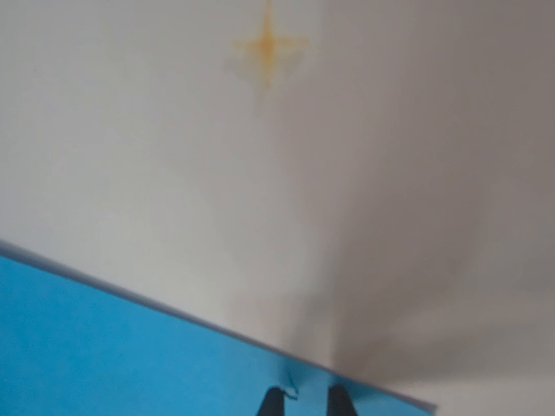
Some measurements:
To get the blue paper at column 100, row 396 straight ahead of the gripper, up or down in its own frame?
down
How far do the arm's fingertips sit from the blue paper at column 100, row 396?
9.0 cm
